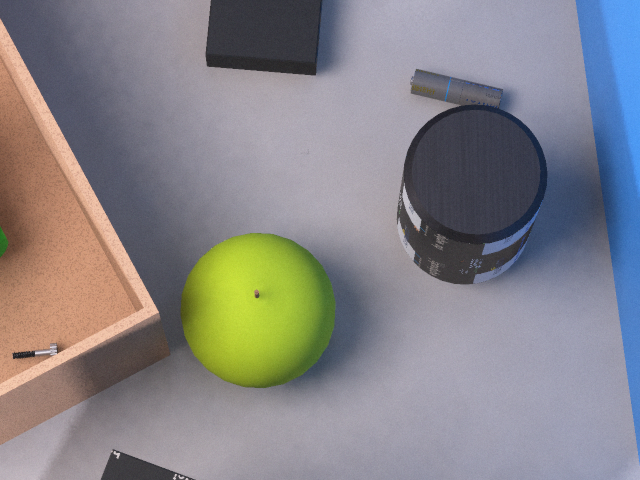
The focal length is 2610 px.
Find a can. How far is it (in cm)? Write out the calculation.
Location: (470, 193)
Opposite edges: (402, 177), (538, 211)
Apparent size = √((538 − 402)² + (211 − 177)²) = 140 px
True size ≈ 7.2 cm
Distance = focal length × true size / apparent size = 2610 × 7.2 / 140 = 134.2 cm
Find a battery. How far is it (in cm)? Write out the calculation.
Location: (454, 89)
Opposite edges: (411, 80), (499, 101)
Apparent size = √((499 − 411)² + (101 − 80)²) = 90 px
True size ≈ 5.0 cm
Distance = focal length × true size / apparent size = 2610 × 5.0 / 90 = 145.0 cm
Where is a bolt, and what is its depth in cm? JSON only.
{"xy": [37, 352], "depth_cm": 142.0}
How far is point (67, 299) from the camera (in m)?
1.433
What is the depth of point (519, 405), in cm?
142.5
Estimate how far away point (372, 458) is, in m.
1.418
